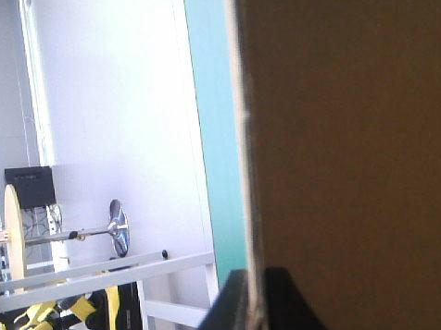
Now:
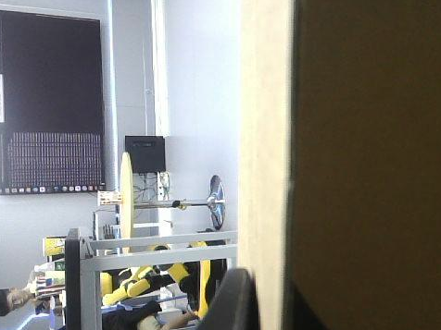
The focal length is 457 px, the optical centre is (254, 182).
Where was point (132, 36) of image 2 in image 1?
[4, 61]
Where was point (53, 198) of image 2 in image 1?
out of view
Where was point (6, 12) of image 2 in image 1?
out of view
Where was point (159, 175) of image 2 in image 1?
[49, 208]
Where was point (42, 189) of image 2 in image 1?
out of view
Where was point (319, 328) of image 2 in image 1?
on the gripper
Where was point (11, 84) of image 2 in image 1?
out of view
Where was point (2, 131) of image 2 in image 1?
out of view
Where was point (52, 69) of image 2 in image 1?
out of view
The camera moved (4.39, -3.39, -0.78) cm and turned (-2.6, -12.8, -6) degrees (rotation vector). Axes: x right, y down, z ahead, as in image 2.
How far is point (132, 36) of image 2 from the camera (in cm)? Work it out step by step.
Match in image 1: (4, 61)
Lens distortion: small
Without the rotation = (4, 61) rotated by (2.6, 12.8, 6) degrees = (135, 31)
Shift in y = 31 - 36 = -5 px, too small to triangulate
Depth ≈ 483.8 cm
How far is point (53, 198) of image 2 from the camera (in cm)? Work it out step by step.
Match in image 1: out of view, so can't triangulate
Depth ≈ 455.8 cm
